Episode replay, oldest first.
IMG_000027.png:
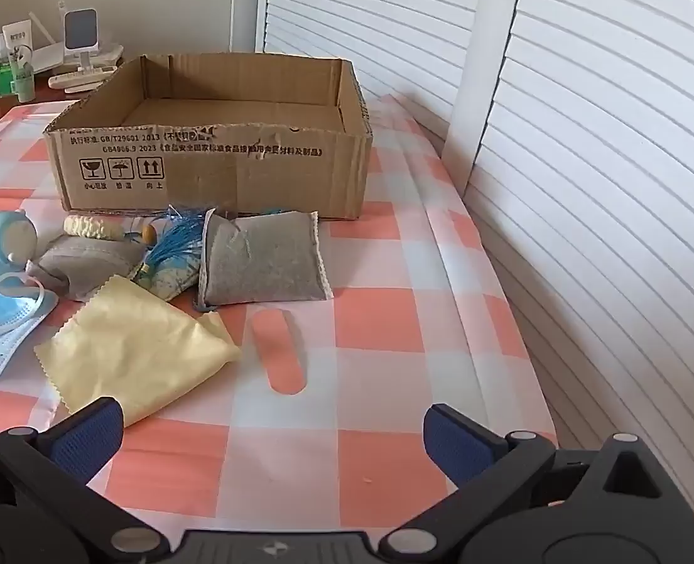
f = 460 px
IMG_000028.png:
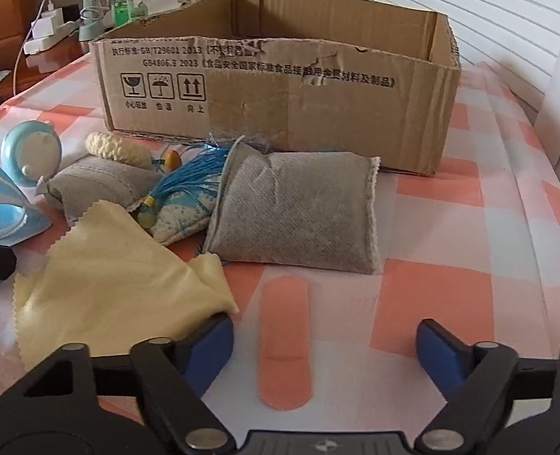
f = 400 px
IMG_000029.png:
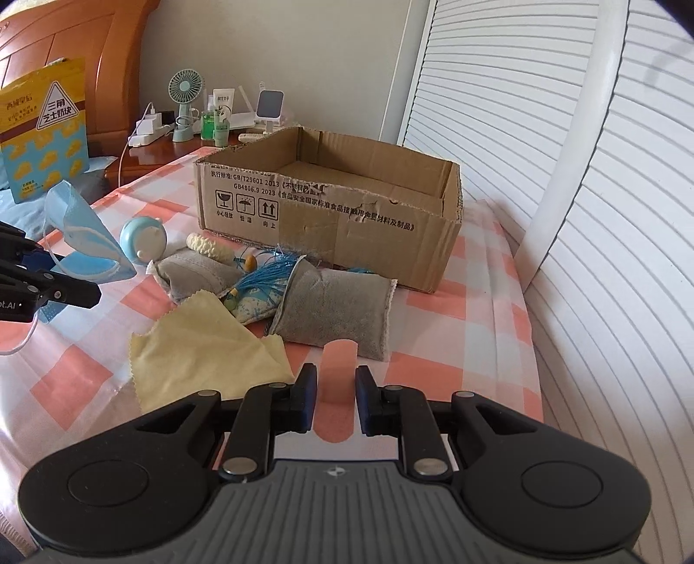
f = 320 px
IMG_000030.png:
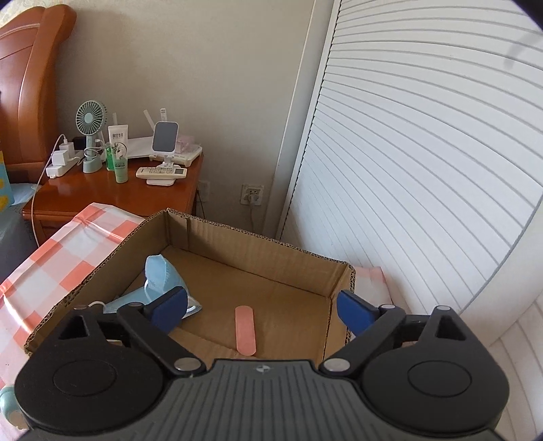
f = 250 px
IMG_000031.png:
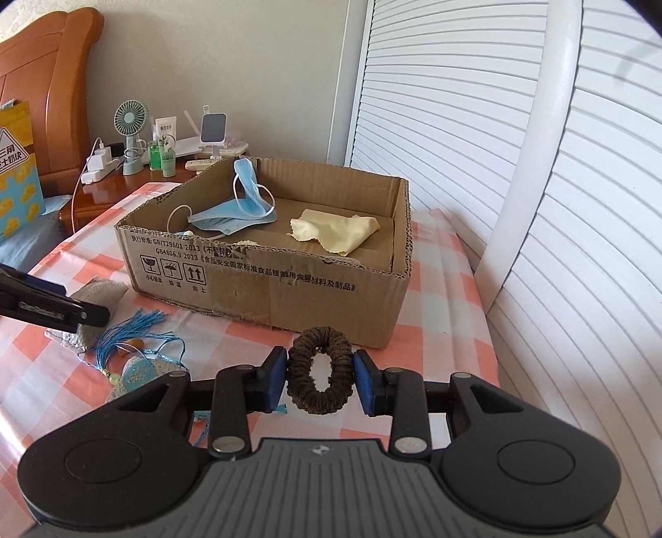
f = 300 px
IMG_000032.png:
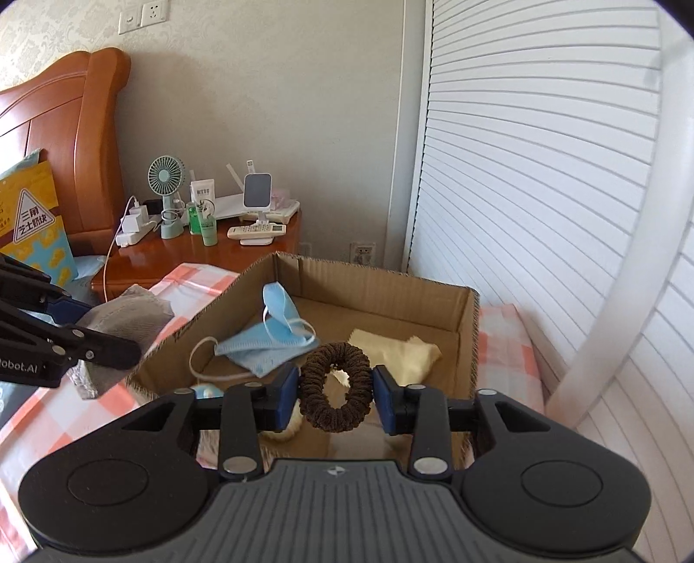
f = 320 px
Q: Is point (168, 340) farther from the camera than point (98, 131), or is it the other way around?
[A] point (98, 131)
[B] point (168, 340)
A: [A]
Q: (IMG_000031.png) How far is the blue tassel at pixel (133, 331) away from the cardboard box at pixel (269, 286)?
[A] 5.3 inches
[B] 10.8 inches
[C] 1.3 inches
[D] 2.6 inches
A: [A]
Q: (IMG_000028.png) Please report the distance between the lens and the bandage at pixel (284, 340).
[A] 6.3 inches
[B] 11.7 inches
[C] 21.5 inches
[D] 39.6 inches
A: [A]
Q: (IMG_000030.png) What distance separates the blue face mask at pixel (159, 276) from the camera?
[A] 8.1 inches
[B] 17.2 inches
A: [A]
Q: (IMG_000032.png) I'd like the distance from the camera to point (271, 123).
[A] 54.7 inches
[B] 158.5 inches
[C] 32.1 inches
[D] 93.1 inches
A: [C]
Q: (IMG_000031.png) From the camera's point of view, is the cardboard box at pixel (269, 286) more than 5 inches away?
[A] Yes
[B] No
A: [A]
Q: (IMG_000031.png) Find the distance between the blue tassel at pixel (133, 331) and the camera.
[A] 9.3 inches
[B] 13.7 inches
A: [A]
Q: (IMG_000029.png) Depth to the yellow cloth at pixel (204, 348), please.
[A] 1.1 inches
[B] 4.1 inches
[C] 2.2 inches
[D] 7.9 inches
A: [D]
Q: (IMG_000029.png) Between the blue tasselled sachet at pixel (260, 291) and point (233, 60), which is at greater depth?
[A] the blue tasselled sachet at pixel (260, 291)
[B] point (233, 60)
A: [B]
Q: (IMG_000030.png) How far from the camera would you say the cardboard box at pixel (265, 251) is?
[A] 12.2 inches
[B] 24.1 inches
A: [A]
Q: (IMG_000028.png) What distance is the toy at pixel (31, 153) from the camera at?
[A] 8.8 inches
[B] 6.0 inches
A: [A]
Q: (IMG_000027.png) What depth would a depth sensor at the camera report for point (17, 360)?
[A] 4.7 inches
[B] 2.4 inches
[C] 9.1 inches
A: [C]
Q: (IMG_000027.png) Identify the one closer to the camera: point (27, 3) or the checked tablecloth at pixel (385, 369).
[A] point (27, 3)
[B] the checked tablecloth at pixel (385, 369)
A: [B]
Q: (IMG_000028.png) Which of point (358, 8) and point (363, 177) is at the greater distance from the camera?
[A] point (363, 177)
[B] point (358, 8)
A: [B]
